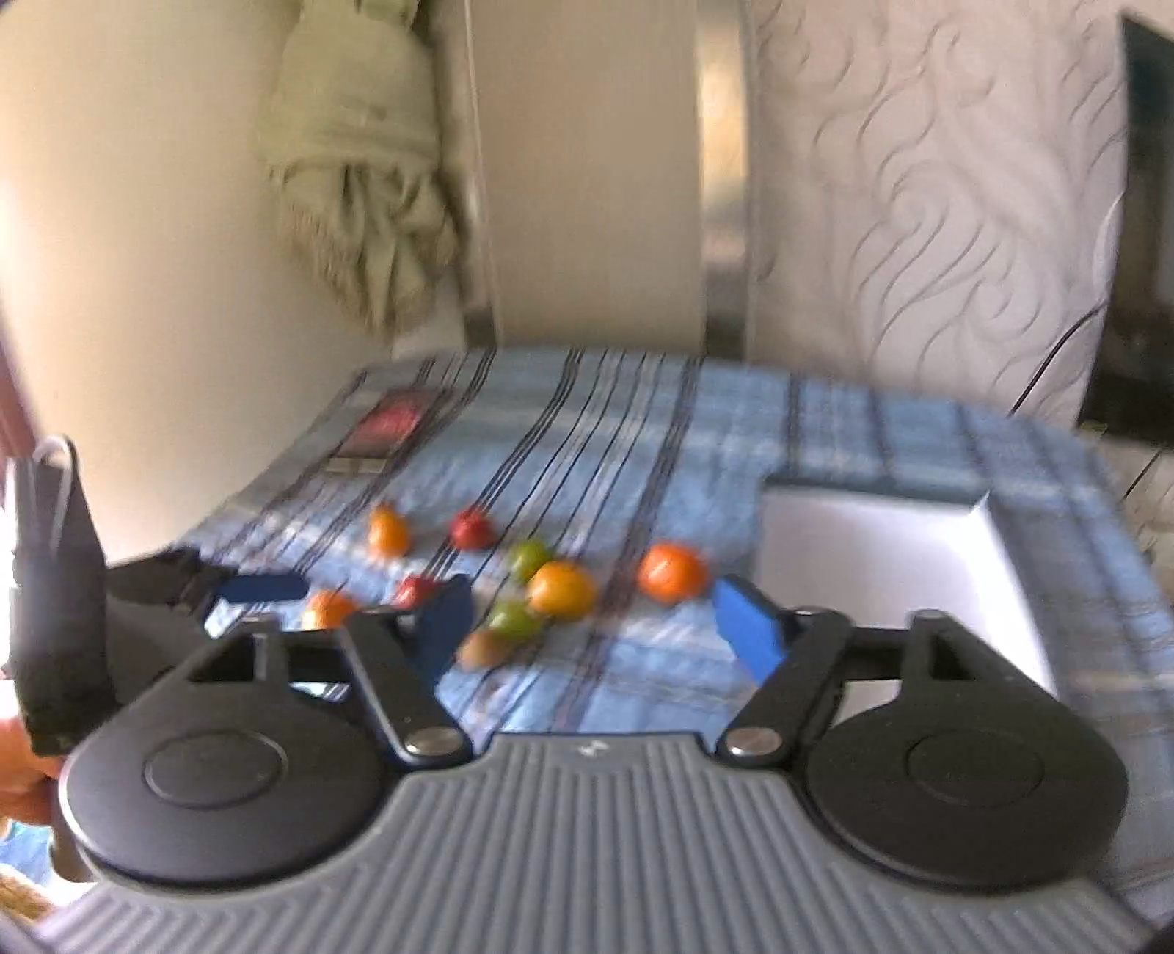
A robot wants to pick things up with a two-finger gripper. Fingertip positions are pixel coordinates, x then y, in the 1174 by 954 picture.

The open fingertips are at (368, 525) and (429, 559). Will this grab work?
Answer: Yes

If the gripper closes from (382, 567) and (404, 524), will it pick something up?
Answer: Yes

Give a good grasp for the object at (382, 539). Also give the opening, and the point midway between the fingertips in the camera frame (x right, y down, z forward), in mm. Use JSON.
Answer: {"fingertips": [[360, 557], [424, 534]], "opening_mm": 51, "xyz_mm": [-147, 68, 369]}

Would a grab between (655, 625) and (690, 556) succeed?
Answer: Yes

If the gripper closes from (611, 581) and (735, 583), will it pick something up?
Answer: Yes

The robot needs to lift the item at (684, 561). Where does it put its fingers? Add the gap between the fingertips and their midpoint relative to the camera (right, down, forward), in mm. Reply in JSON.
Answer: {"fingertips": [[631, 567], [716, 611]], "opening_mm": 64, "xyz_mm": [46, 83, 322]}

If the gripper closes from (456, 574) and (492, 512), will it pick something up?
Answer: Yes

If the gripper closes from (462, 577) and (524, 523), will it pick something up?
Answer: No

